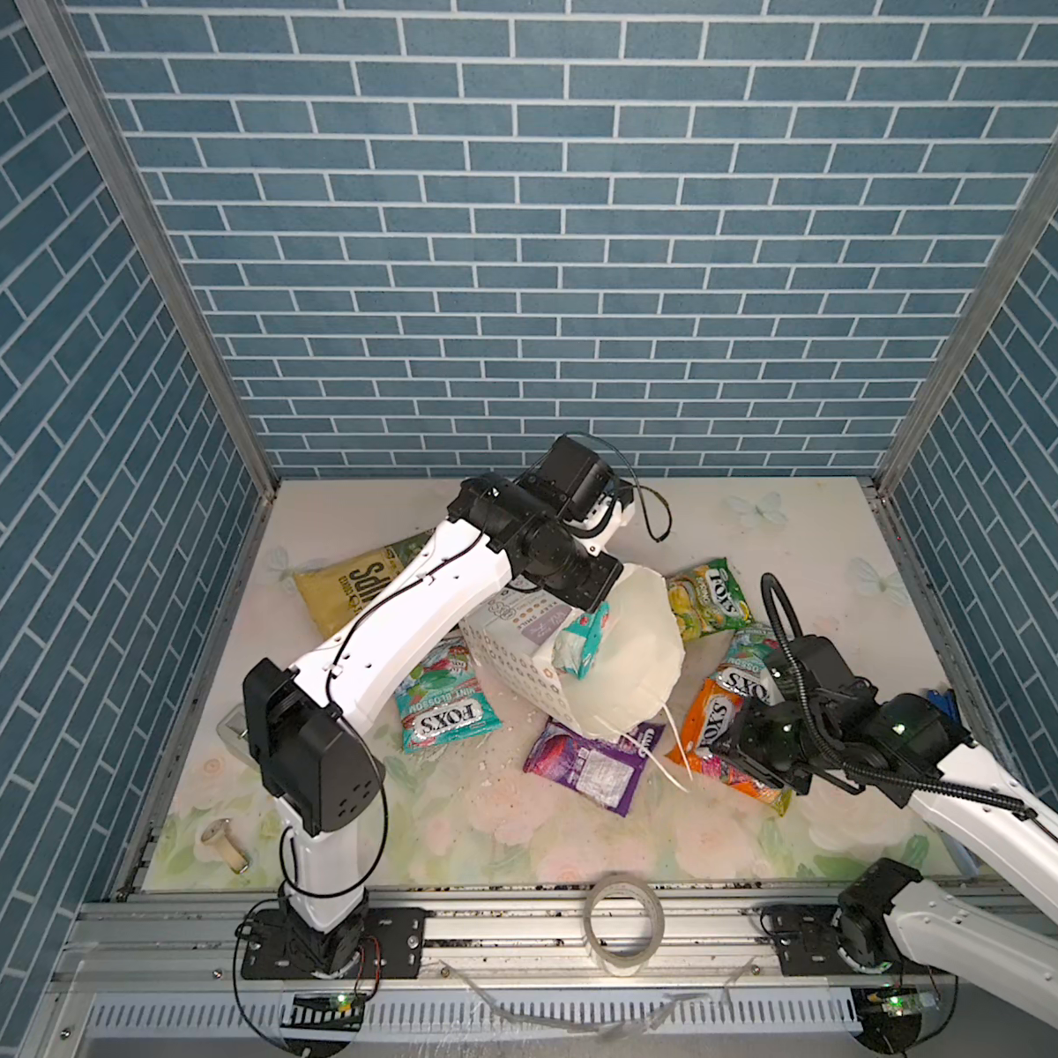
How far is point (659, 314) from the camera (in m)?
1.006
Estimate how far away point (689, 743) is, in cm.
89.9
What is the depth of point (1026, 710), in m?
0.913
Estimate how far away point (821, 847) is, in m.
0.828
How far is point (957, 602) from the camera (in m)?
1.069
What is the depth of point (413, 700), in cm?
90.5
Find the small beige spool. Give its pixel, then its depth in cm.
(219, 834), 81.2 cm
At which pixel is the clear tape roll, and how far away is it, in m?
(622, 960), 0.705 m
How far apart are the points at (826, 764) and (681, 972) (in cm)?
32.5
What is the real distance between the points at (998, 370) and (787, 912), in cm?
82.4
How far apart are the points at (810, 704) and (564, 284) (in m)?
0.684
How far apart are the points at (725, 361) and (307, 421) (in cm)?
74.3
